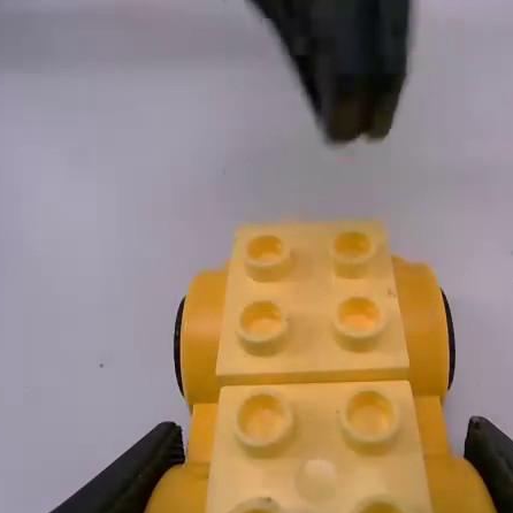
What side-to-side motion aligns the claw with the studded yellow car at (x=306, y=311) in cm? left: 0.3
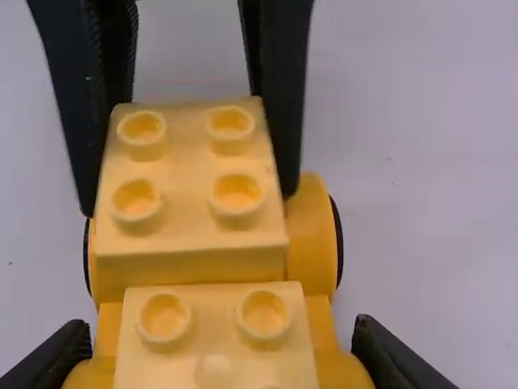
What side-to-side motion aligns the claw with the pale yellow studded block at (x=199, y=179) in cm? left: 0.4
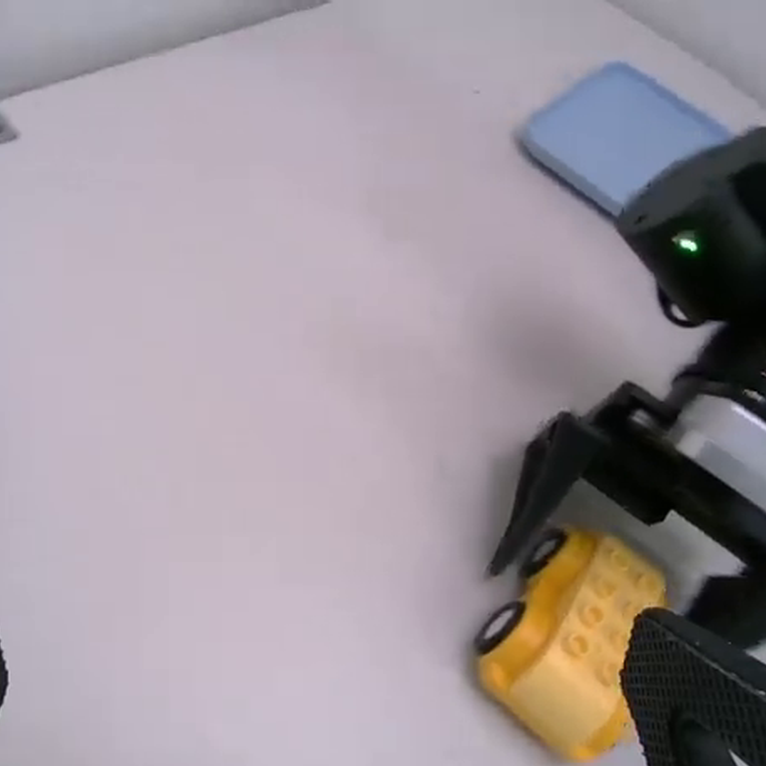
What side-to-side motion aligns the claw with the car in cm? right: 9.9
